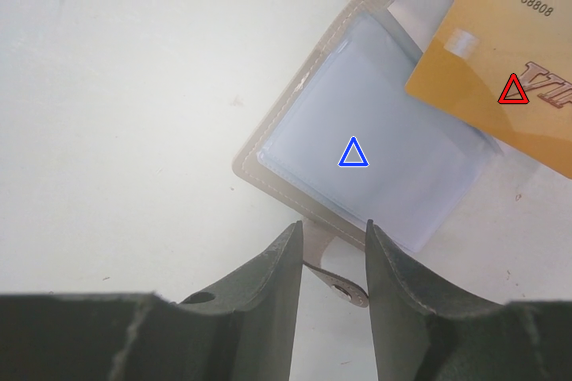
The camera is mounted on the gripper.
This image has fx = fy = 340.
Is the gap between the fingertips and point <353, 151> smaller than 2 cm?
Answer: No
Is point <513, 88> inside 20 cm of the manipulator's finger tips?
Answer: Yes
